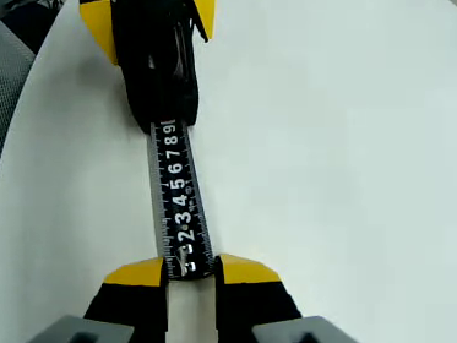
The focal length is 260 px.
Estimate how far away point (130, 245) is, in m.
0.132
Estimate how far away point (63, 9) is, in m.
0.331
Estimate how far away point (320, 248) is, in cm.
12.5
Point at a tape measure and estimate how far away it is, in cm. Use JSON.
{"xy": [188, 255], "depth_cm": 11.6}
